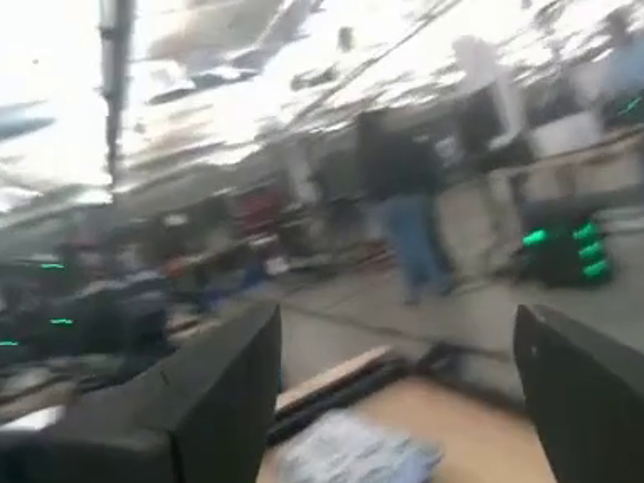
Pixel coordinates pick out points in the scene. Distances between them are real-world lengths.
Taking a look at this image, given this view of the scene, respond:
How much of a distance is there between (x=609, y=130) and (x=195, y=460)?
397.1 centimetres

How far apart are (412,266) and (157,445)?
4.498 m

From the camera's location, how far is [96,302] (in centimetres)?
65.9

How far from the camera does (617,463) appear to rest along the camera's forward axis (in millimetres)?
71

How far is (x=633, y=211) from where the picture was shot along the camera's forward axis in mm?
3374

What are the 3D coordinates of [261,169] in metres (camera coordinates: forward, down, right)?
(5.122, -0.673, -0.555)

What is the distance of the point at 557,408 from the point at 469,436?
55.0cm

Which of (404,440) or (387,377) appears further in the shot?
(387,377)

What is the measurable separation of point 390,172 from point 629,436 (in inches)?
177.25

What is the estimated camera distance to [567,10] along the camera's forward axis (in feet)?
11.533

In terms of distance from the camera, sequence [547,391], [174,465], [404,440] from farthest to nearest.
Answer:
[404,440] > [547,391] > [174,465]

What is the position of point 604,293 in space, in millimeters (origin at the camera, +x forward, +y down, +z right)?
(3164, 309, 1682)

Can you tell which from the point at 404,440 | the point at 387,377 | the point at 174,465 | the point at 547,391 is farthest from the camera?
the point at 387,377

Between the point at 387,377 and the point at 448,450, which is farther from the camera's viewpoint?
the point at 387,377

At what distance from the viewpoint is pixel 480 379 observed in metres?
0.701

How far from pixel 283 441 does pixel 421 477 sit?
0.949ft

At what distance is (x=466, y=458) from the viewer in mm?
550

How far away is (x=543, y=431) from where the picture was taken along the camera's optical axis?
9.2 centimetres

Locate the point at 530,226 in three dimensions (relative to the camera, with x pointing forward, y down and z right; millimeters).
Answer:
(3653, -103, 1420)

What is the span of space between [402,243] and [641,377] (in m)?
4.462

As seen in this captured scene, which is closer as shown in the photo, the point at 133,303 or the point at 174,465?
the point at 174,465

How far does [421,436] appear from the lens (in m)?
0.630

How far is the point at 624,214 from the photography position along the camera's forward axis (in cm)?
339.7
